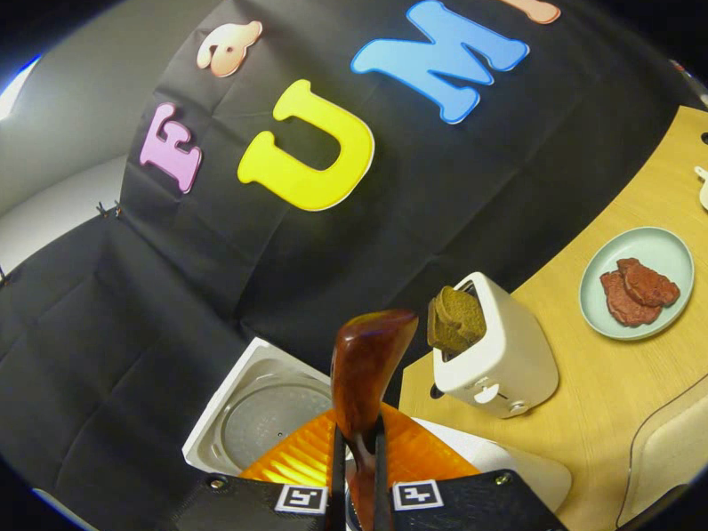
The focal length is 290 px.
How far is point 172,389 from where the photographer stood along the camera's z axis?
2.597ft

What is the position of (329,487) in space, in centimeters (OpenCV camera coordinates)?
(-0.8, 7.6, 6.1)

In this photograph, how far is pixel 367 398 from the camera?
9.0 cm

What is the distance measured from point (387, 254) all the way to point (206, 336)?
0.71 metres

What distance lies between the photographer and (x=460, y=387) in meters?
0.32

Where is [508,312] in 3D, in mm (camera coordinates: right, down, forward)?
(224, 74, 365)

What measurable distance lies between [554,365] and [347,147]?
62.0 centimetres

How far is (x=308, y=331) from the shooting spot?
792mm

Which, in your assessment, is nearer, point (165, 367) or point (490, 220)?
point (490, 220)

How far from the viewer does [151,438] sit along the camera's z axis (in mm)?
662

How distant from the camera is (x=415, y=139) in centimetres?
54.0

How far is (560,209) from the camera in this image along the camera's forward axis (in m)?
0.50

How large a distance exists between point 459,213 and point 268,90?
1.890 feet

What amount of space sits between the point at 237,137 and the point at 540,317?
838 millimetres

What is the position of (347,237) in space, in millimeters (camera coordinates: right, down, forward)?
(-16, -74, 673)

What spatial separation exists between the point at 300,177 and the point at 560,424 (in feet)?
2.44

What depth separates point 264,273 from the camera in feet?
2.47

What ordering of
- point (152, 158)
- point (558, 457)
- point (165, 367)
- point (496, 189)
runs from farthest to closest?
point (165, 367)
point (152, 158)
point (496, 189)
point (558, 457)

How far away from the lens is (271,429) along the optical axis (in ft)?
0.97

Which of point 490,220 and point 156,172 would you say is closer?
point 490,220

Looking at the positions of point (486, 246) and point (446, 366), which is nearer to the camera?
point (446, 366)

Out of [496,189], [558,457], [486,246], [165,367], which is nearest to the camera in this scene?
[558,457]

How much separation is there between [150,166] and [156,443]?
1115 millimetres
